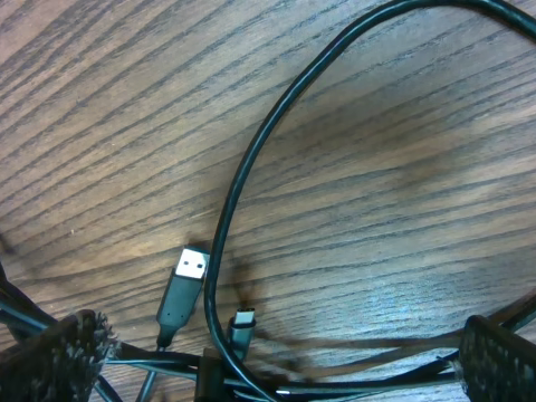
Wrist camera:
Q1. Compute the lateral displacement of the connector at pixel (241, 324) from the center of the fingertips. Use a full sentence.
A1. Taken left-right from the claw, the connector at pixel (241, 324) is located 2.0 cm to the left.

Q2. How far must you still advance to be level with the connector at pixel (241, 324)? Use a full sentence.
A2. To be level with the connector at pixel (241, 324), the gripper must still advance 5.0 cm.

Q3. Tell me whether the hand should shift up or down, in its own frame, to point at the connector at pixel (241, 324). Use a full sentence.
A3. For pointing at the connector at pixel (241, 324), the required vertical shift in the tool frame is down.

